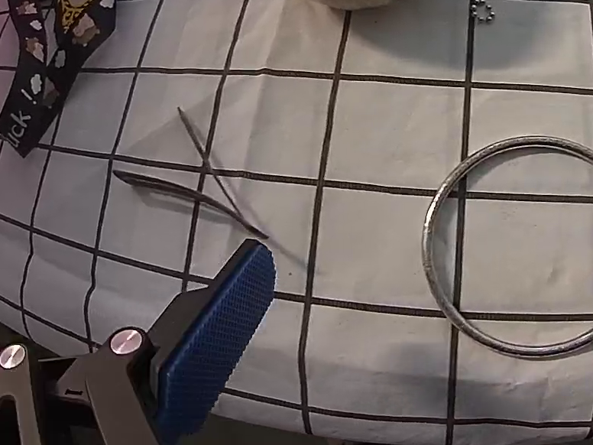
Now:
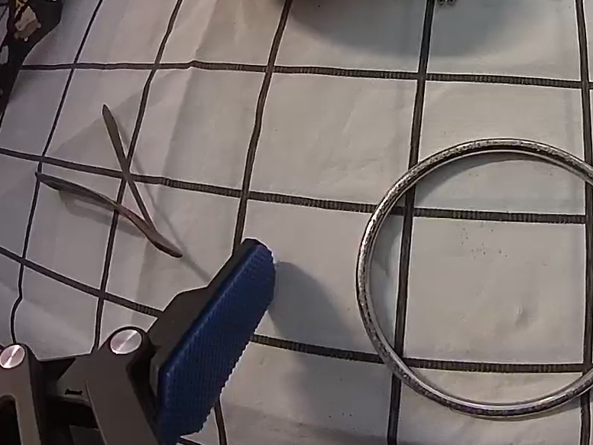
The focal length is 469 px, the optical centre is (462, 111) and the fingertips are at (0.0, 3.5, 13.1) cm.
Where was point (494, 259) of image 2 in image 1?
[530, 231]
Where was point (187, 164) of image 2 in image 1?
[266, 158]
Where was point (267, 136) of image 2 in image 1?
[338, 134]
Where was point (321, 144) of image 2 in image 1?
[387, 141]
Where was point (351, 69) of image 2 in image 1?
[409, 77]
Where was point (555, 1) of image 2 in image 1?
[575, 21]
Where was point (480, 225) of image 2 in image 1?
[518, 204]
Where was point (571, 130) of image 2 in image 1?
[588, 129]
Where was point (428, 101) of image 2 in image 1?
[474, 105]
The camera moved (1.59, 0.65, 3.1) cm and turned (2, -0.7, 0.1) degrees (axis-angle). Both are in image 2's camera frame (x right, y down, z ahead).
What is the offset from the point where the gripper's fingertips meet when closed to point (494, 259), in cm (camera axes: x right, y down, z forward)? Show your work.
Same point in image 1: (530, 231)
Lens distortion: small
Without the rotation = (530, 231) rotated by (-2, 0.7, -0.1) degrees = (537, 249)
Parallax in x = 537 - 494 = 43 px
Pixels from centre = 537 - 462 = 75 px
Depth = (focal length * move right - pixels from centre * move ahead) / parallax = (469 * 1.59 - 75 * 3.1) / 43 = (745.71 - 232.5) / 43 = 513.21 / 43 = 11.9 cm
Right of the camera = (x - centre x) * depth / focal length = (494 - 462) * 11.9 / 469 = 0.8 cm
Down from the camera = (y - centre y) * depth / focal length = (259 - 111) * 11.9 / 469 = 3.8 cm
Offset = (right, down, depth) - fingertips = (0.8, 3.8, 11.9) - (0.0, 3.5, 13.1) = (0.8, 0.3, -1.2) cm
Between the fingers? yes
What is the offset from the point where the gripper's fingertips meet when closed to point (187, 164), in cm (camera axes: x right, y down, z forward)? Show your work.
Same point in image 1: (266, 158)
Lens distortion: too large to triangulate
Depth ~ 12.3 cm
Right of the camera ~ -8.3 cm
Down from the camera ~ 1.6 cm
Offset = (right, down, depth) - fingertips = (-8.3, 1.6, 12.3) - (0.0, 3.5, 13.1) = (-8.3, -1.9, -0.8) cm
Between the fingers? no
